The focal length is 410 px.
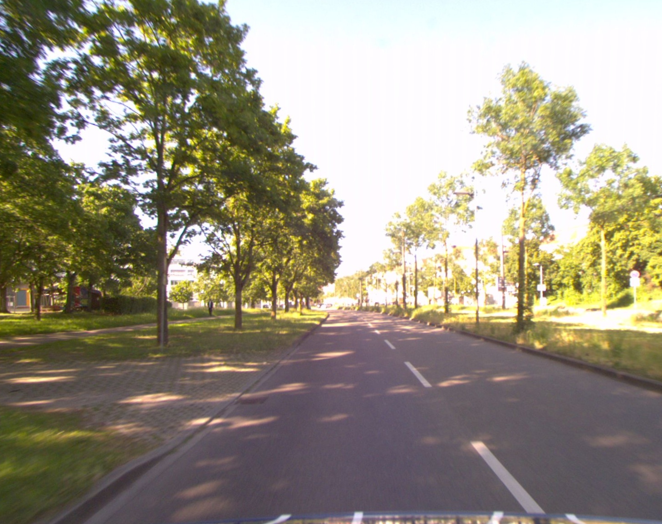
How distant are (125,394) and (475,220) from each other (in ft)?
63.4

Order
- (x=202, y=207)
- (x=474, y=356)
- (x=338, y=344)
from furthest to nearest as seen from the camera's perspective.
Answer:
(x=338, y=344) → (x=202, y=207) → (x=474, y=356)

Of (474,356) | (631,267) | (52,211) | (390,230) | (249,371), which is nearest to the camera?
(249,371)

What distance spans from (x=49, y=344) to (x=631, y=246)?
44366mm

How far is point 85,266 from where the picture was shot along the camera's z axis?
93.3 ft

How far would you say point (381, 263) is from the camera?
5421 centimetres

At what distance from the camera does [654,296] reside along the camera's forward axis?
34.6m

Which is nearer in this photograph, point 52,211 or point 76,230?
point 52,211

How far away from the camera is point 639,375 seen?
6.78 m

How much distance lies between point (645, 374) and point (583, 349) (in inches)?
86.1

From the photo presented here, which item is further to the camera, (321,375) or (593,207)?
(593,207)

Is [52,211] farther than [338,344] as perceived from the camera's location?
Yes

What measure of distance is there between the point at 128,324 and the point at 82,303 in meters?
30.1

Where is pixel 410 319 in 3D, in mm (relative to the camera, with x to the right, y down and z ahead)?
(6229, 4472, 31048)

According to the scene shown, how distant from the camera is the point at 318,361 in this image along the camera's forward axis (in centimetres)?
1174

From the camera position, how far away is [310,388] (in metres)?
8.05

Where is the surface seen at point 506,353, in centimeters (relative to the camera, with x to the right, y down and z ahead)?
(513, 265, 1146)

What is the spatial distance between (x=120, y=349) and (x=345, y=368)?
792 cm

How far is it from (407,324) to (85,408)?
21166 millimetres

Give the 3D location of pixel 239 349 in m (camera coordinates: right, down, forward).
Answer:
(-2.93, 2.90, 13.49)

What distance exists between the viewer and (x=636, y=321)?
65.2 ft

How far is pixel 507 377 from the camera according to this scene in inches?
317

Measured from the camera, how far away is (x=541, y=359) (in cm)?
957
